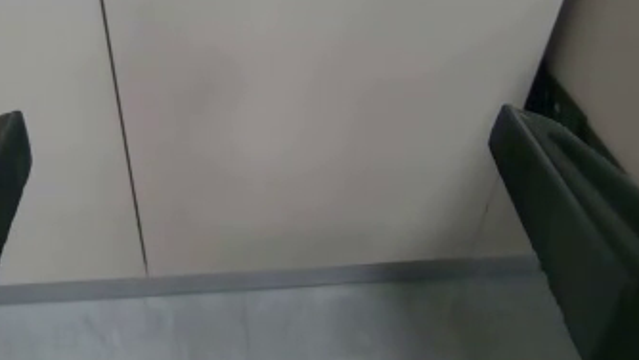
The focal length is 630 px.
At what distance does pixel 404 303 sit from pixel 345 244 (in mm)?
179

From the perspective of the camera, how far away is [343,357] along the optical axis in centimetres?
84.3

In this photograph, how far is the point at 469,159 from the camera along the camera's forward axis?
28.23 inches

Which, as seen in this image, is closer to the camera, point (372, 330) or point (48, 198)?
point (48, 198)

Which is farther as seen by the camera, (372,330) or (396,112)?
(372,330)

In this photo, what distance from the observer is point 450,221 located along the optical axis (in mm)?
788

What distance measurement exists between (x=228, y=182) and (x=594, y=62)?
0.37m

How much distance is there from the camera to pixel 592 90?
611 mm

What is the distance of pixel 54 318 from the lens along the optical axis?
827 millimetres

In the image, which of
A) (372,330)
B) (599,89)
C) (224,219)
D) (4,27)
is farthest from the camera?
(372,330)

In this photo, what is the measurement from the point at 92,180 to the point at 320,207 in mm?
258

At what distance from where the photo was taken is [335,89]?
0.61 m

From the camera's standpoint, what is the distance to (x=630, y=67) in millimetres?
556

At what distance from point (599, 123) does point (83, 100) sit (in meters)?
0.47

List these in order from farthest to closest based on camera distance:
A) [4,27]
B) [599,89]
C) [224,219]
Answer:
[224,219]
[599,89]
[4,27]

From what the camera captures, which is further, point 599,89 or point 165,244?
point 165,244

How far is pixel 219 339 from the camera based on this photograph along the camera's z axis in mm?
837

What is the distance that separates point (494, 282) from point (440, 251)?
0.16 meters

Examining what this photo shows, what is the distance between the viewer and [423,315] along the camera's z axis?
2.955 ft

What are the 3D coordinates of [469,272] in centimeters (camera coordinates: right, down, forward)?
(20.9, 13.2, 94.7)

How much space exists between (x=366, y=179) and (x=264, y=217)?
12.3 centimetres

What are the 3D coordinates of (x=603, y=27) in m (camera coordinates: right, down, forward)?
(0.243, -0.133, 0.585)

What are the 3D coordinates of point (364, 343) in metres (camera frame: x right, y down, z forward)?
(0.055, 0.217, 0.860)
